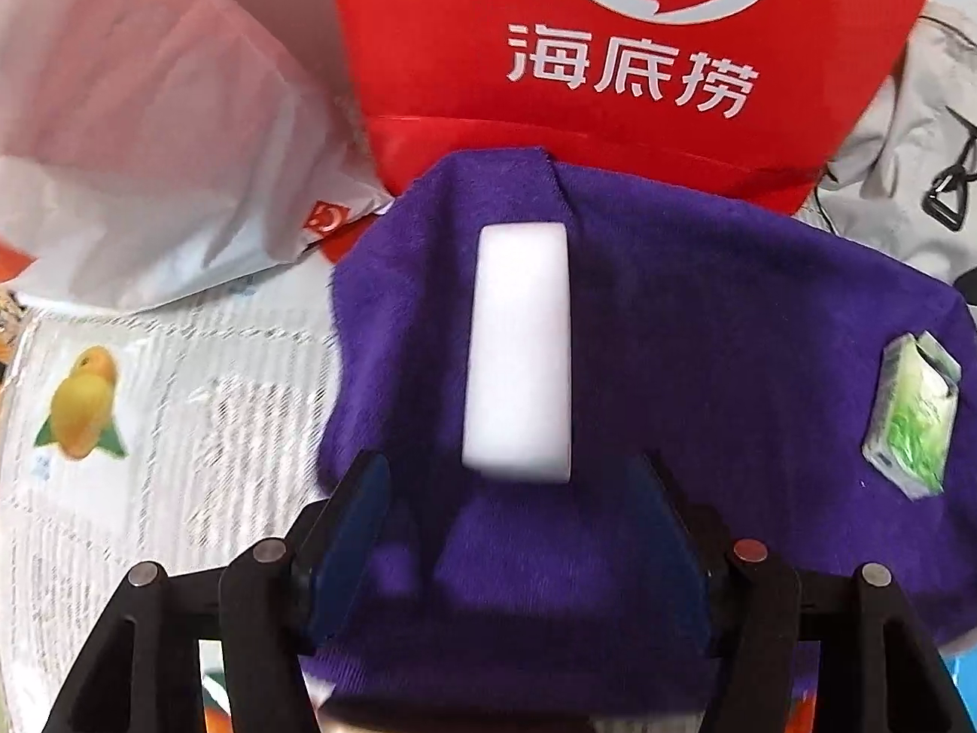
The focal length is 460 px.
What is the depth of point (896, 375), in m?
0.176
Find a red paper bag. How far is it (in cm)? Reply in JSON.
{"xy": [690, 2], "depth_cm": 11.7}
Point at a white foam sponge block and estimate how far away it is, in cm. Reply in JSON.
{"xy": [518, 362], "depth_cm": 13.3}
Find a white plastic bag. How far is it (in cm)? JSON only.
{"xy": [134, 175], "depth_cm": 11.2}
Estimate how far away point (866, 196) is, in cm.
20.8
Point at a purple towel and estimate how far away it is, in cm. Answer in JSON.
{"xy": [732, 331], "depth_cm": 20.2}
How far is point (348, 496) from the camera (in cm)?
9.0
